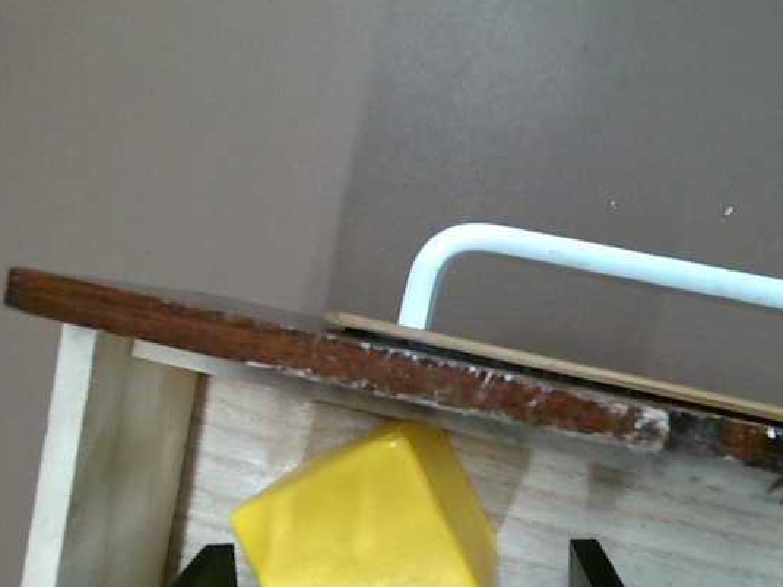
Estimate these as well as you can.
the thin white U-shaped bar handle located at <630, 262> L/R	right
